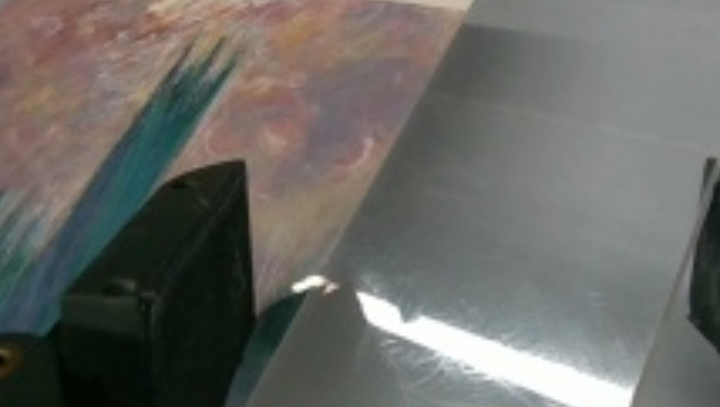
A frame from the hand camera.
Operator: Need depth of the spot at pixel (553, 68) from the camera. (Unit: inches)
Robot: 6 in
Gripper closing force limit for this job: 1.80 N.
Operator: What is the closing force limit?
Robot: The closing force limit is 1.80 N.
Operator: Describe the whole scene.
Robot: A shiny grey sheet with fine scratches and a bright reflection fills the right side of the view. To its left is a surface painted in pinks, purples and browns with a streak of teal and blue. Black gripper parts show at the lower left and the right edge.
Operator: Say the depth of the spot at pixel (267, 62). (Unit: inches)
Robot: 5 in
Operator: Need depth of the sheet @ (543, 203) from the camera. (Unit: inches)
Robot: 5 in
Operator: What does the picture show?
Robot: It shows a shiny grey sheet next to a colourful painted surface, with black gripper parts at the edges.
